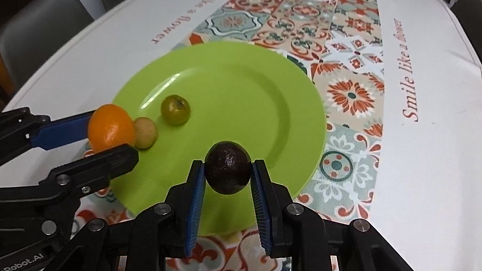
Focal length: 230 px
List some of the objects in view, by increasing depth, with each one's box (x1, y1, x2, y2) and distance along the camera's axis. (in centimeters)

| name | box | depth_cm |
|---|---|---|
| light brown round fruit | [161, 95, 190, 125] | 20.6 |
| green plate | [112, 42, 326, 236] | 23.2 |

